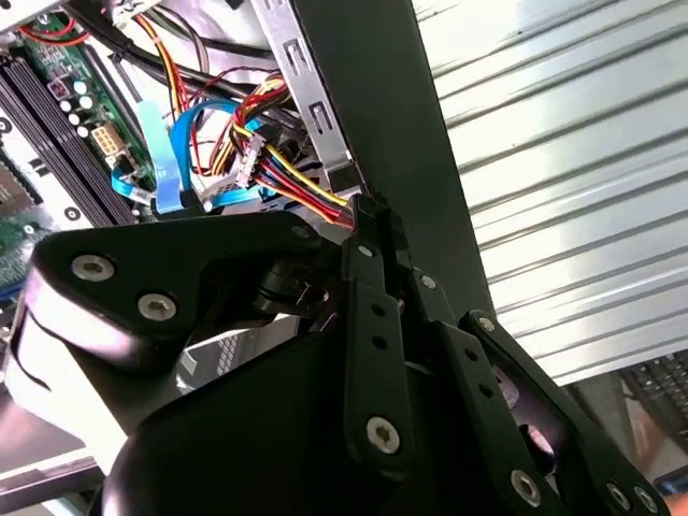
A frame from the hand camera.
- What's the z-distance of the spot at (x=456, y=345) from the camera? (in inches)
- 3.7 in
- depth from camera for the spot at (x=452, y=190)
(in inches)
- 6.7 in
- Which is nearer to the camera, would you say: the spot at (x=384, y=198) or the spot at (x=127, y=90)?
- the spot at (x=384, y=198)
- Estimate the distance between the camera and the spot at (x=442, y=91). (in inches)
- 12.5 in
